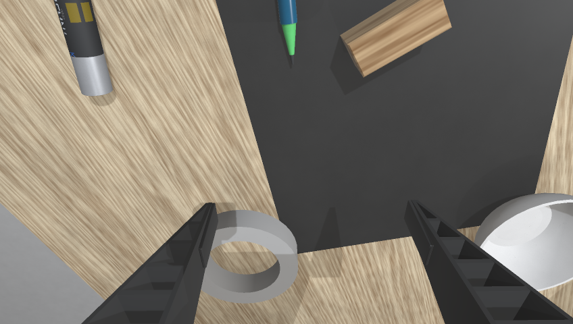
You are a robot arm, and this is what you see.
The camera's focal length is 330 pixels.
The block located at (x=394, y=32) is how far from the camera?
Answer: 20.4 centimetres
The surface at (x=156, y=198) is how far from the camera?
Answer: 31.0 centimetres
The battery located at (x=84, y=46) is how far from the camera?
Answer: 21.8 centimetres
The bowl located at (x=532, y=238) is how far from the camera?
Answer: 33.7 centimetres
